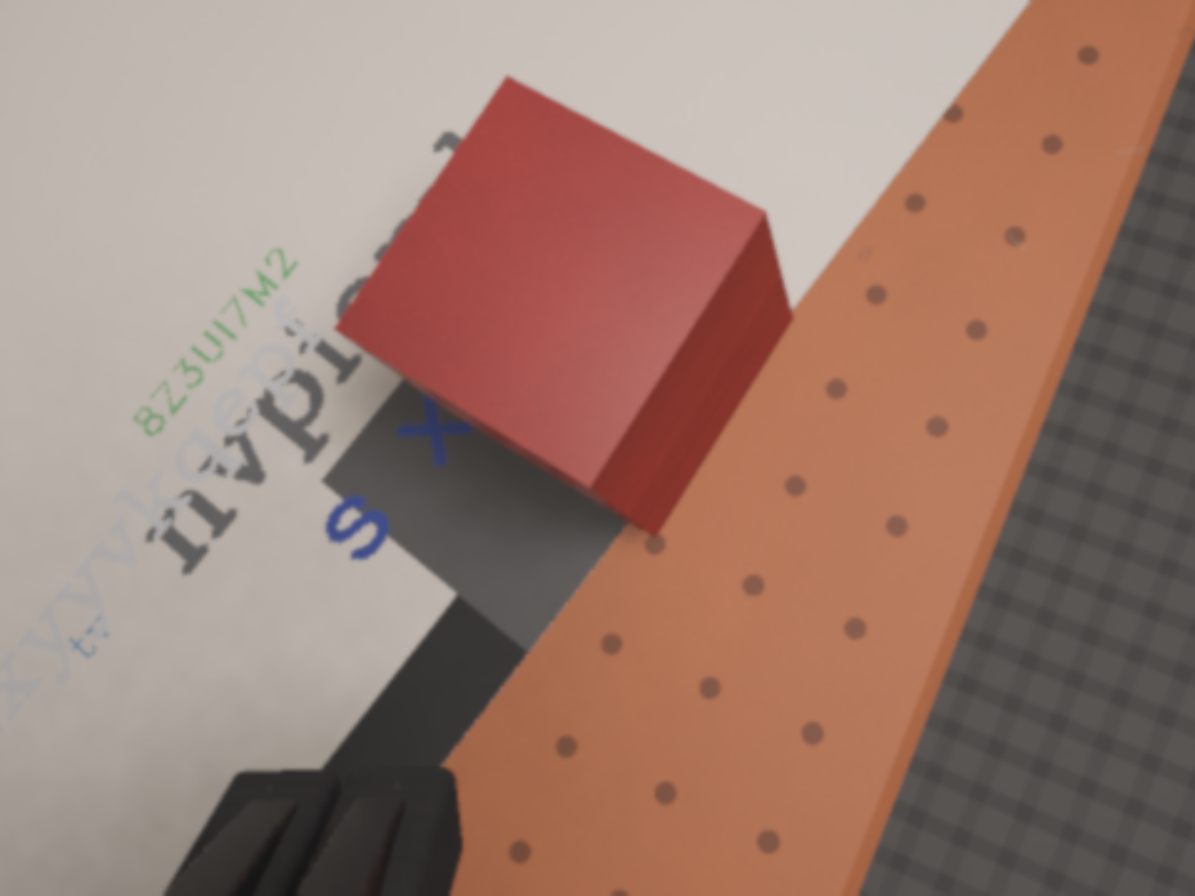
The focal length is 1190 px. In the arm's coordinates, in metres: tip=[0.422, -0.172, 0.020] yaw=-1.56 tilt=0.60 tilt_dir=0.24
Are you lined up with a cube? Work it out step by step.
Cube: at (578, 302)
Where the gripper would land, going straight down: (510, 786)
Offset right in the image ~ 0.021 m
Offset up in the image ~ 0.057 m
Image right, in the arm's axes = (cos(yaw), sin(yaw)) = (cos(-1.56), sin(-1.56)) = (0.011, -1.000)
Image up, in the arm's axes = (-sin(yaw), cos(yaw)) = (1.000, 0.011)
Move = offset right * image right + offset up * image up = 0.021 * (0.011, -1.000) + 0.057 * (1.000, 0.011) = (0.057, -0.020) m
Goal = tip + move = (0.422, -0.172) + (0.057, -0.020) = (0.479, -0.192) m
Distance to move = sqrt(0.057**2 + (-0.020)**2) = 0.060 m
Lined up (within 0.02 m)? 0.060 >= 0.02, so no
